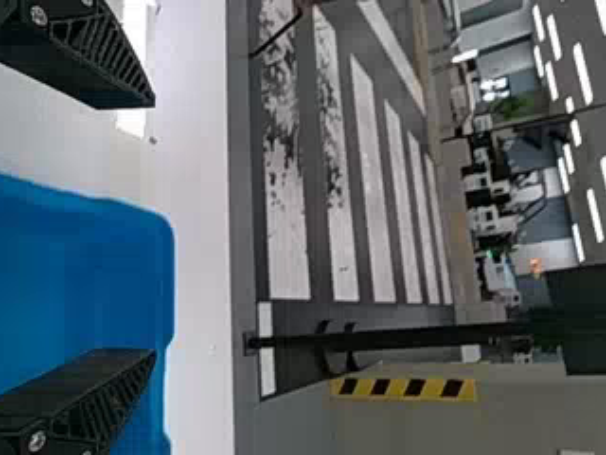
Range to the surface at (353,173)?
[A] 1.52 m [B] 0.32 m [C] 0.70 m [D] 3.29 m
D
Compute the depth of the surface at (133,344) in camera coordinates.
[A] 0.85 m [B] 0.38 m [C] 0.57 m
B
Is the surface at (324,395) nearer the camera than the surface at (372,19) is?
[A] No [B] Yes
B
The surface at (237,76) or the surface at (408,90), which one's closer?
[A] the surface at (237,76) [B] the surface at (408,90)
A
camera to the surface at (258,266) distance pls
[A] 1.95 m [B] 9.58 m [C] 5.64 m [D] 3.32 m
A
